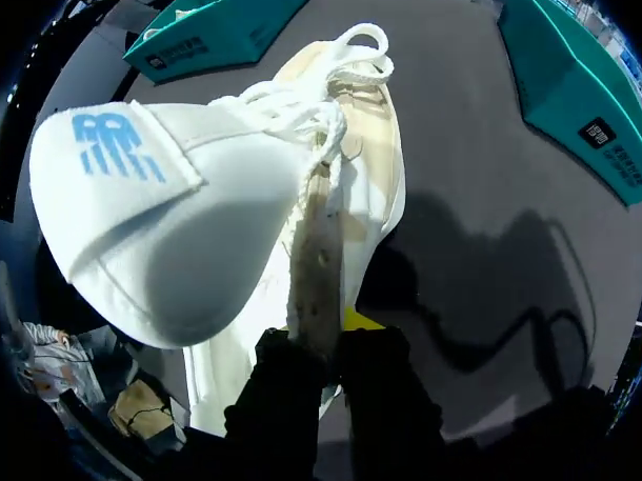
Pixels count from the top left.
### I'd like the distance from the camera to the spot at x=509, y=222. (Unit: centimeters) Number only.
17.7

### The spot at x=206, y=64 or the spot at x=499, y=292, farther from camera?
spot at x=206, y=64

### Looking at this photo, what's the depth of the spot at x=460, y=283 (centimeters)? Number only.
19.0

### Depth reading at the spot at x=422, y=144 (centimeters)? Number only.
20.5

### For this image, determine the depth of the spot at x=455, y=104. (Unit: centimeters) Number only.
19.5

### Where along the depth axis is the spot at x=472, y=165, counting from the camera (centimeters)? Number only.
19.1

